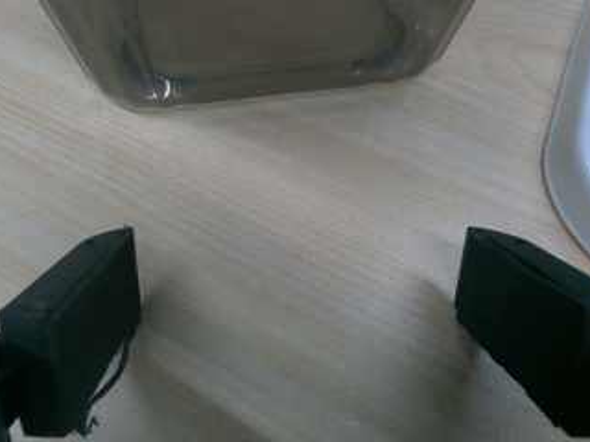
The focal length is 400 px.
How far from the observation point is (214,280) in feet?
0.345

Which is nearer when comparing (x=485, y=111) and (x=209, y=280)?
(x=209, y=280)

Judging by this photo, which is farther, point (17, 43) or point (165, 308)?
point (17, 43)

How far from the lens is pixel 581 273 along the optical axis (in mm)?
72

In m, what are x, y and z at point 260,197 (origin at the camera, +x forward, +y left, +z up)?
(0.118, 0.010, 0.007)

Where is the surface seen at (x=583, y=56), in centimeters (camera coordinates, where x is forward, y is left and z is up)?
(14.5, -9.8, 5.7)

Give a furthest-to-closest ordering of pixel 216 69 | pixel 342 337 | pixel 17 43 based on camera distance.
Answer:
1. pixel 17 43
2. pixel 216 69
3. pixel 342 337

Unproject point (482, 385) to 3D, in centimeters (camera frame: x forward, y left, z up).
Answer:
(9.7, -4.4, -3.9)

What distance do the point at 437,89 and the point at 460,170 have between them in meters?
0.035

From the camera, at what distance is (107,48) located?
0.339ft

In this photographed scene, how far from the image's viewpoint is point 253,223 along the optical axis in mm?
114

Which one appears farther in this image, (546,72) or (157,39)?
(546,72)

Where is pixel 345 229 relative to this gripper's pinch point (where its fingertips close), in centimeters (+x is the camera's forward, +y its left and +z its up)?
(0.2, -1.4, 0.4)

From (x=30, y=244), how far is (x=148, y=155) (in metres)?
0.042

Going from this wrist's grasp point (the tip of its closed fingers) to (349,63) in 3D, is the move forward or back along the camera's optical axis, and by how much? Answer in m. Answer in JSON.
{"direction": "forward", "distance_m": 0.019}

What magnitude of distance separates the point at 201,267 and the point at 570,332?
0.260 feet

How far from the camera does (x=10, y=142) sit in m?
0.122

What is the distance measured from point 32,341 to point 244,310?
54 mm

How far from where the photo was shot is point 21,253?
0.344ft

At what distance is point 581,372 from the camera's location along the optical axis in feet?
0.211

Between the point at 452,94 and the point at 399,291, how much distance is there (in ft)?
0.253

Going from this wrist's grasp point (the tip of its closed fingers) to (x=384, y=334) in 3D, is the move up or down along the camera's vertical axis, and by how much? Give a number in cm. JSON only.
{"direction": "down", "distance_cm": 2.2}

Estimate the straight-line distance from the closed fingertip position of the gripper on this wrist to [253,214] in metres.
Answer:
0.015

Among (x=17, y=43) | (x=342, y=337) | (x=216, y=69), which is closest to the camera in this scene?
(x=342, y=337)

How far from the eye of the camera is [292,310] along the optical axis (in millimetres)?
103

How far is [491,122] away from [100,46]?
0.123 meters

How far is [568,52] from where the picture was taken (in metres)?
0.157
